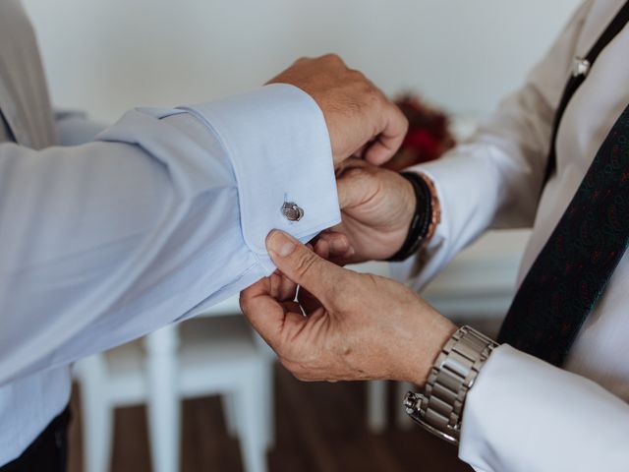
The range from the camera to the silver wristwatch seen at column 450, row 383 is 63.9cm.
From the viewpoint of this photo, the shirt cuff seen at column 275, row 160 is 62.6cm away.
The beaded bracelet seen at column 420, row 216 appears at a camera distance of 81.4cm.
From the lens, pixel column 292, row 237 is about 65.3cm away.
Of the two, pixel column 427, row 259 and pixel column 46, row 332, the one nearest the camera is pixel column 46, row 332.
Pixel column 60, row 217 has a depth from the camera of 55.5cm.
